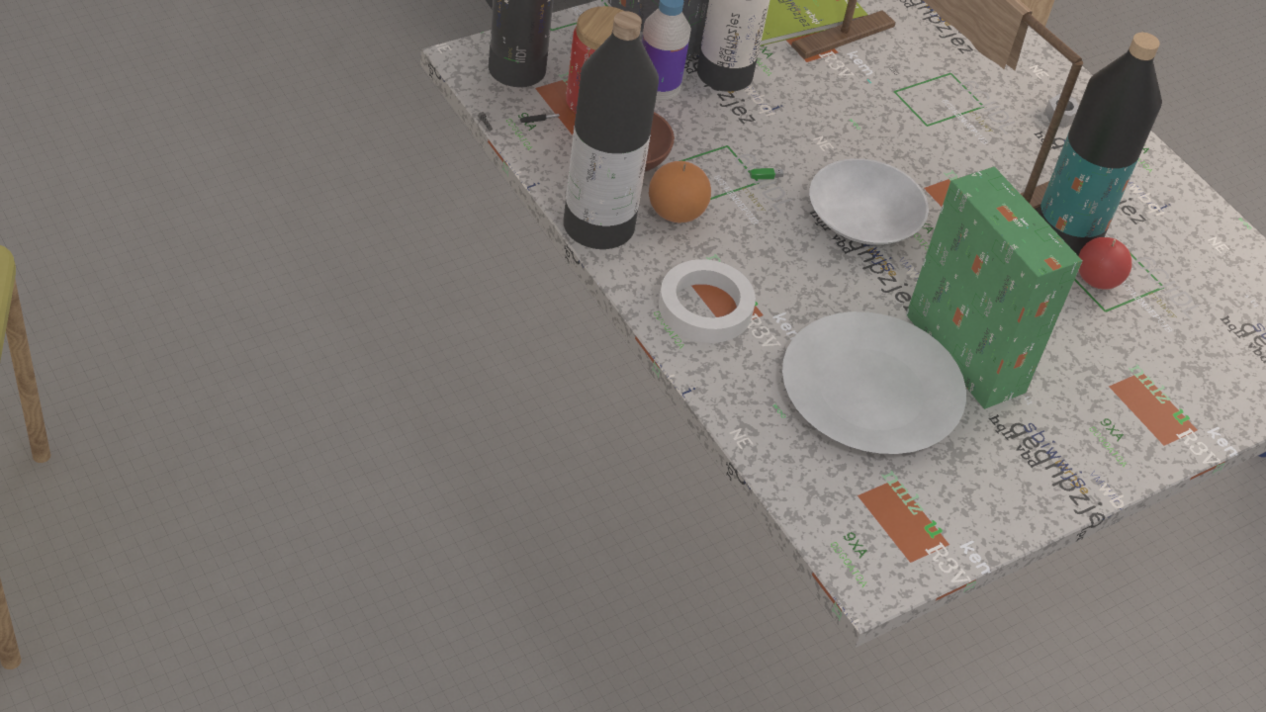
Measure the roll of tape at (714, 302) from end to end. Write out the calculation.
Actual size ≈ 10.8 cm
Opposite edges: (661, 289), (751, 312)
Size in the image = sqrt((751 - 661)^2 + (312 - 289)^2) = 93 px
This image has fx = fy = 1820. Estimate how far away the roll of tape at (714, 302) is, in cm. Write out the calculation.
Distance = focal length * actual size / size in the image = 1820 * 10.8 / 93 = 211.4 cm
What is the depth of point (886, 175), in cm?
229.5
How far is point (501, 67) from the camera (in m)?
2.342
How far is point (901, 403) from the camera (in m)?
2.068
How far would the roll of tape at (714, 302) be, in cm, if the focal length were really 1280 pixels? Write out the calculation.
Distance = focal length * actual size / size in the image = 1280 * 10.8 / 93 = 148.6 cm
